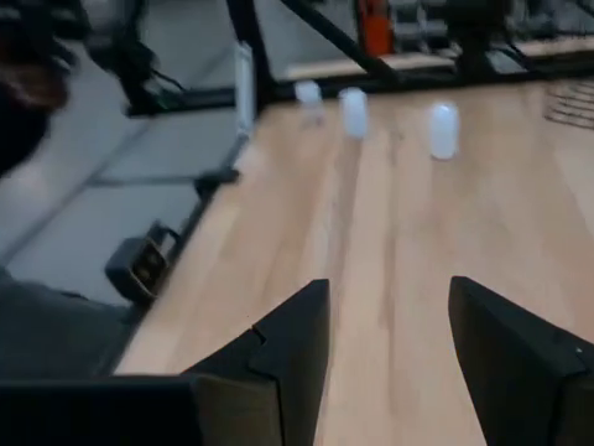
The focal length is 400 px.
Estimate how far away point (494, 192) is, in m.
0.44
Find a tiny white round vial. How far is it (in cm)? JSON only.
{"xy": [444, 119], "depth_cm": 48.1}
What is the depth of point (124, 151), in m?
2.62
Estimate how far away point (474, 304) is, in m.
0.09
